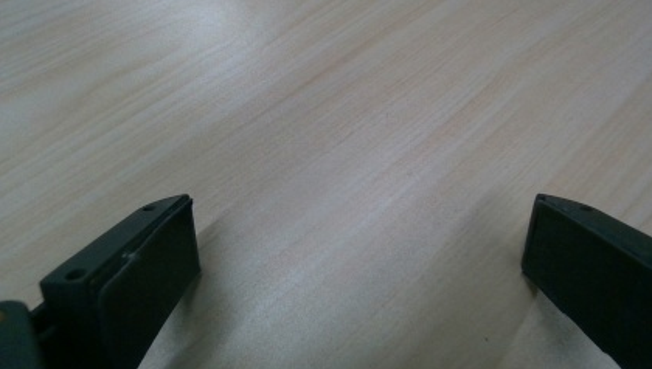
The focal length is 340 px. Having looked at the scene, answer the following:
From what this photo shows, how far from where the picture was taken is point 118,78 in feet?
0.435

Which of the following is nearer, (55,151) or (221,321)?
(221,321)

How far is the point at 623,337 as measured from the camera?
0.062 m

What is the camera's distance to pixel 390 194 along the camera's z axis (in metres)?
0.112

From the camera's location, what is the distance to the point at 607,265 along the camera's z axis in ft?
0.209

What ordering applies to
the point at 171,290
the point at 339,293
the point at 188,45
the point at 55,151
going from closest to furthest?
the point at 171,290
the point at 339,293
the point at 55,151
the point at 188,45

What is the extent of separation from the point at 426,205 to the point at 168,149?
91 mm

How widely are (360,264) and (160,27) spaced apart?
0.131 m

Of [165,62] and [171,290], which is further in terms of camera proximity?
[165,62]

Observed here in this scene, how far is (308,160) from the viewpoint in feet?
0.385

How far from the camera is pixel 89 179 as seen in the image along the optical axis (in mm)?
113

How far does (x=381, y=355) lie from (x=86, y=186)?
4.25 inches

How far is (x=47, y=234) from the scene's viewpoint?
0.345 feet

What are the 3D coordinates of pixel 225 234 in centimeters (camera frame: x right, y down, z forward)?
(-3.1, 1.6, 10.6)

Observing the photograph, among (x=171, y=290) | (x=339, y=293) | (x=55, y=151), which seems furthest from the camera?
(x=55, y=151)

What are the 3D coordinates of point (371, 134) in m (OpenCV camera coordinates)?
(0.017, -0.018, 0.122)

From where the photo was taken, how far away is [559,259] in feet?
0.247

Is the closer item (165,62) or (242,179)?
(242,179)

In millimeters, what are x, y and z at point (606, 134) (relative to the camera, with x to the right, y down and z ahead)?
(100, -18, 119)

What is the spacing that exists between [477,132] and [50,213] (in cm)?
14.7

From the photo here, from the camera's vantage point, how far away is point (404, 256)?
10.3 cm

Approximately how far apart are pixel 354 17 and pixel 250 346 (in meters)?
0.136

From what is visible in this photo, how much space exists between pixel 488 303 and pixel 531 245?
23mm
